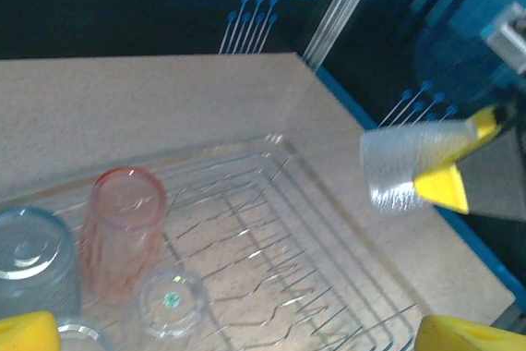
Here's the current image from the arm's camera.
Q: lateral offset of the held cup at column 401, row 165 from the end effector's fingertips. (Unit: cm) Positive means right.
+12.4

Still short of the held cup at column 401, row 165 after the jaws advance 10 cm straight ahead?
Yes

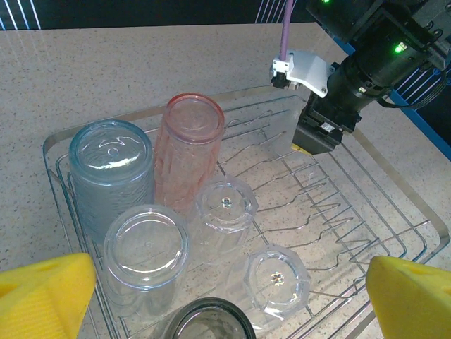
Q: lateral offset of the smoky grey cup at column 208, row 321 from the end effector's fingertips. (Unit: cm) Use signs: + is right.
-1.3

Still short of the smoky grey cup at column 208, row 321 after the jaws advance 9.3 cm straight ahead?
No

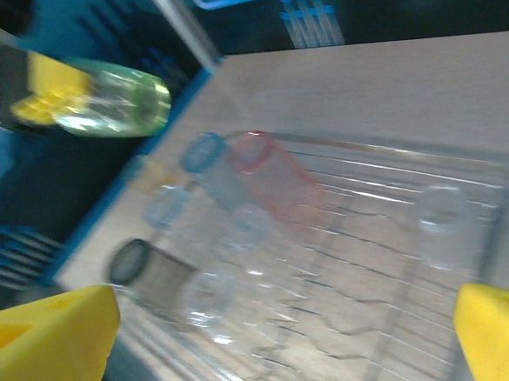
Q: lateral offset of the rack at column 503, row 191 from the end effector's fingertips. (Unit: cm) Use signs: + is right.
+26.8

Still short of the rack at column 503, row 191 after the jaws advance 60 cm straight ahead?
No

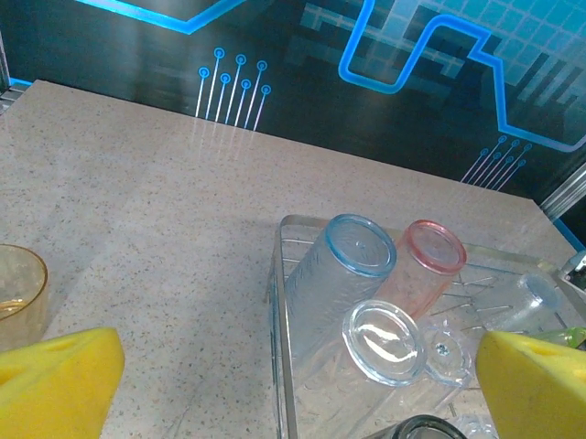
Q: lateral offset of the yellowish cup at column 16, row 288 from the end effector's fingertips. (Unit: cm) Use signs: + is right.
-25.5

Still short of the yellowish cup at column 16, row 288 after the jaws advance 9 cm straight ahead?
Yes

